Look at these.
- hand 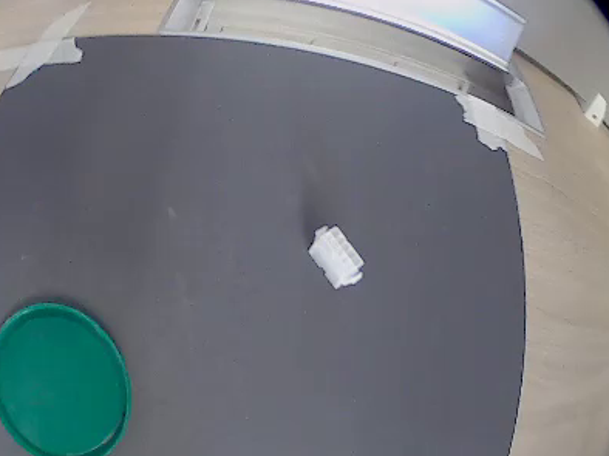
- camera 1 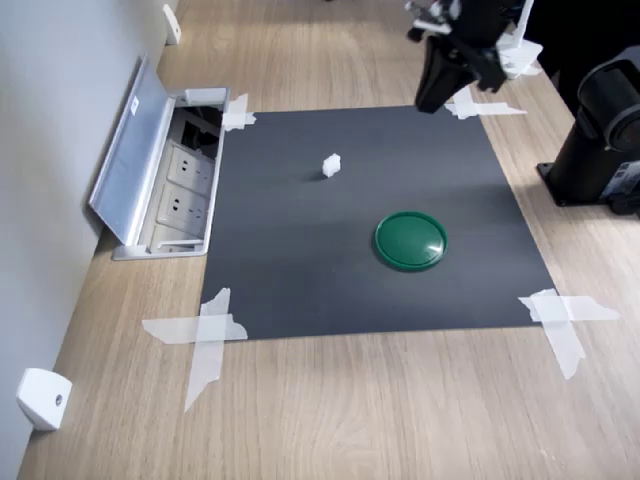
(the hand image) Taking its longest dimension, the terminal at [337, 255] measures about 3cm.
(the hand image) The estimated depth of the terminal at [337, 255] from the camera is 20cm.
